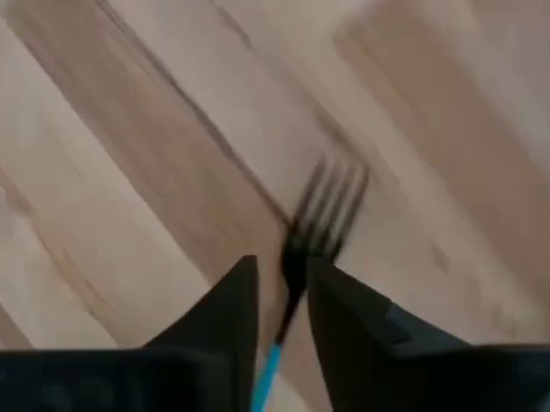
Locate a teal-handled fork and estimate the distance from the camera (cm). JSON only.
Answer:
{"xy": [319, 223], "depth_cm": 15.4}

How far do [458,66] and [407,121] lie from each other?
0.089 ft

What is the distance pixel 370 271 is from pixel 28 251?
0.154m

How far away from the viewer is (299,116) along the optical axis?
15.1 centimetres

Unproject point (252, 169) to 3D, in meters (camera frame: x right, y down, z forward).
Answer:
(-0.009, -0.015, 0.154)

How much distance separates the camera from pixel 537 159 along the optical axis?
14.6 cm

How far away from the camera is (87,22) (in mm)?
153

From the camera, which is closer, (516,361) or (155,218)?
(516,361)

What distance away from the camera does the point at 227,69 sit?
15.1 cm

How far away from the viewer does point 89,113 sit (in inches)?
6.16

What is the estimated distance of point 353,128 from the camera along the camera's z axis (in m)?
0.150

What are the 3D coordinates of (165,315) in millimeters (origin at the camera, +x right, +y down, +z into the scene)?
(-49, 49, 163)

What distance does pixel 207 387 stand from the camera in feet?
0.126

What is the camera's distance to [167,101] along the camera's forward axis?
0.154 metres

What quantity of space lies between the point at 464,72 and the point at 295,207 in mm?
82

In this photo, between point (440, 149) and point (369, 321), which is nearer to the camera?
point (369, 321)

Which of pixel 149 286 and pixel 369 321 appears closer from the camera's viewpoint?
pixel 369 321

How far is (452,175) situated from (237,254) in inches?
3.58
